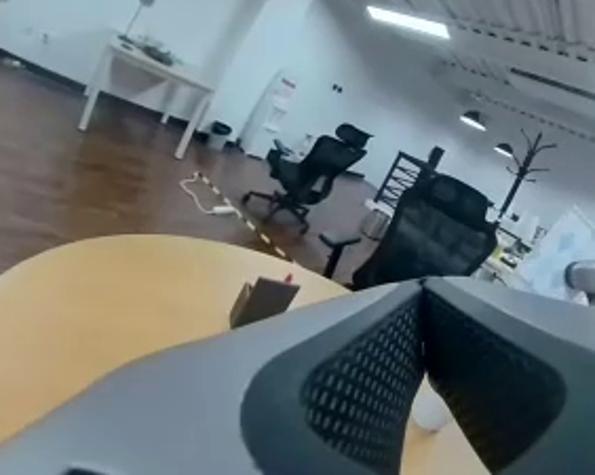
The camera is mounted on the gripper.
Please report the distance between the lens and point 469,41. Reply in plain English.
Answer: The range from the camera to point 469,41 is 3.29 m.
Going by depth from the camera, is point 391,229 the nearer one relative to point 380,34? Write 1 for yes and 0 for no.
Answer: 1
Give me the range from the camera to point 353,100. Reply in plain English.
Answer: In this image, the depth of point 353,100 is roughly 5.11 m.
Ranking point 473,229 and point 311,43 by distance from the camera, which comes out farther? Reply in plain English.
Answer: In this photo, of point 473,229 and point 311,43, the more distant one is point 311,43.
